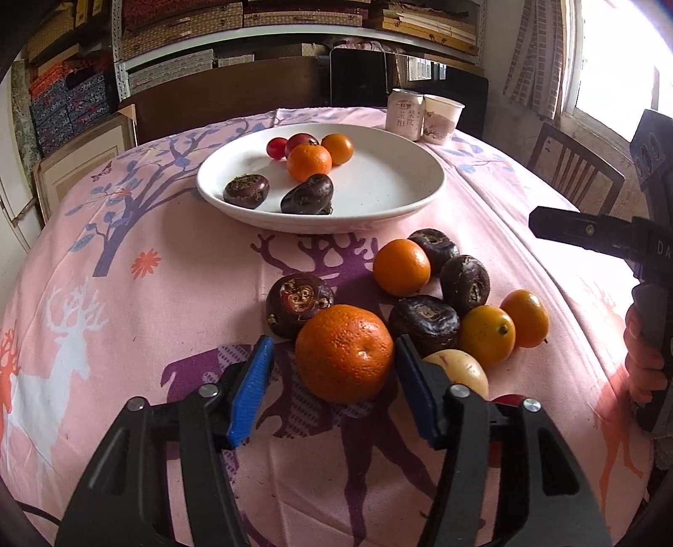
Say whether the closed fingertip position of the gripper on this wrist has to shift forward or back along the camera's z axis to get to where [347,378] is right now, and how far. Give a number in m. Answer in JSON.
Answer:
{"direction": "back", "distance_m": 0.031}

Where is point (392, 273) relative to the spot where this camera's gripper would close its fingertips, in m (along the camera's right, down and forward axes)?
(0.036, -0.037, 0.022)

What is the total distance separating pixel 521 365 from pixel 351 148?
266 mm

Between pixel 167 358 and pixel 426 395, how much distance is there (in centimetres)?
14.3

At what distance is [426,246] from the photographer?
6.82 inches

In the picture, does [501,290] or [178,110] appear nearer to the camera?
[501,290]

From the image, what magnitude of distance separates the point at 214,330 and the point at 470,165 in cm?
39.8

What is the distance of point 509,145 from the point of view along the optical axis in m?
1.127

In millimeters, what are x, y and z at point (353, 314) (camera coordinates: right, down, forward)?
(9, 17, 114)

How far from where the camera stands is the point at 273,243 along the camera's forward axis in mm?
198

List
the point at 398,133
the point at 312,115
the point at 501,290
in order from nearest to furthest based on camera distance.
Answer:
the point at 501,290 → the point at 398,133 → the point at 312,115

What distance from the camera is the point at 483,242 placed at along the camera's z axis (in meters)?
0.214

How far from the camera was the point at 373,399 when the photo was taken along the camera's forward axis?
0.403 feet

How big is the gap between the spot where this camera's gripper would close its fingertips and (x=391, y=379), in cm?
3.8

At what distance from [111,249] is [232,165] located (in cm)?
16.7

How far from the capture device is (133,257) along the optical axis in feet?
0.602

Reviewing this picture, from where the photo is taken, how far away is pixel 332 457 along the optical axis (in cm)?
10.2

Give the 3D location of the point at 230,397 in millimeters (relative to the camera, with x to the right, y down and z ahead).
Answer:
(-33, 39, 72)

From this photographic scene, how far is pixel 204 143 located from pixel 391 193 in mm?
344

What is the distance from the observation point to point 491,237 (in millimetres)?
219

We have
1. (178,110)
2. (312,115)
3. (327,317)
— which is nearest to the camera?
(327,317)

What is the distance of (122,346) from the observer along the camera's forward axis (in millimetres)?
129

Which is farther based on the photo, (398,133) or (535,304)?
(398,133)

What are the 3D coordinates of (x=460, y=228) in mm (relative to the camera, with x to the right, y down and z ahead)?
(122, -47, 225)

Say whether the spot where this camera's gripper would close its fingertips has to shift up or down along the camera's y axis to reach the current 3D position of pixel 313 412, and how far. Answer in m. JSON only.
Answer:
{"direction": "down", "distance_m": 0.033}

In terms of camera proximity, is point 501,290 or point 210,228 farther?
point 210,228

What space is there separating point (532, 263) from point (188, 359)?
0.959 ft
